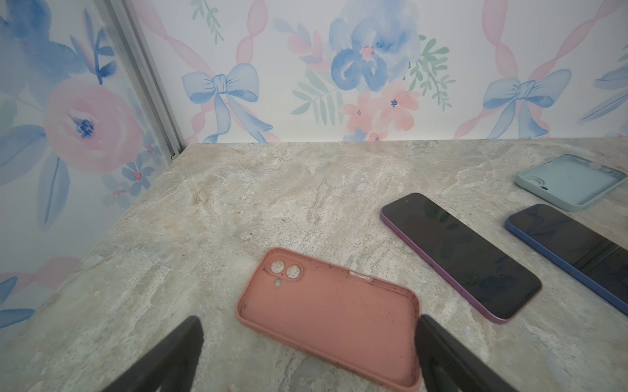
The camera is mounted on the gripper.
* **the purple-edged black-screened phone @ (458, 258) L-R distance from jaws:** 15.5cm right.
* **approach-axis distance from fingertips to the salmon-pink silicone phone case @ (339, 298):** 8.1cm.
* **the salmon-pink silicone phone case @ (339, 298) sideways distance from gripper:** 3.1cm right.
